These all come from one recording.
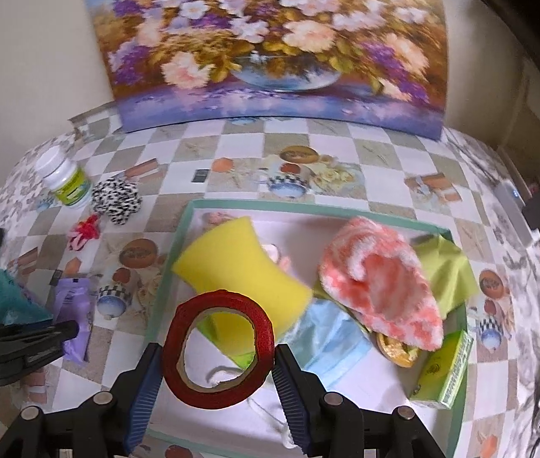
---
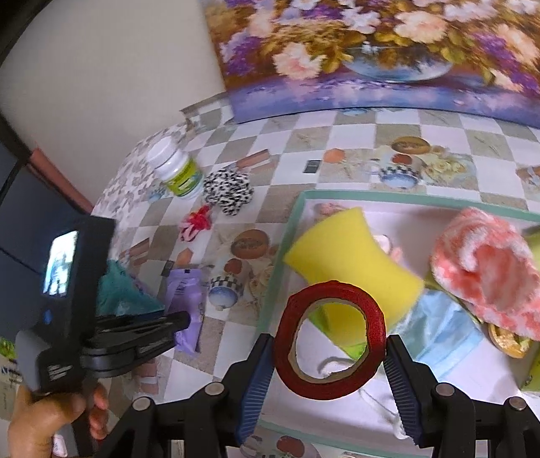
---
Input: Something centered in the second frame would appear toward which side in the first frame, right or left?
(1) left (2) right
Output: (1)
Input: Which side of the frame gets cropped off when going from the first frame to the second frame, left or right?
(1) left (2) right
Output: (2)
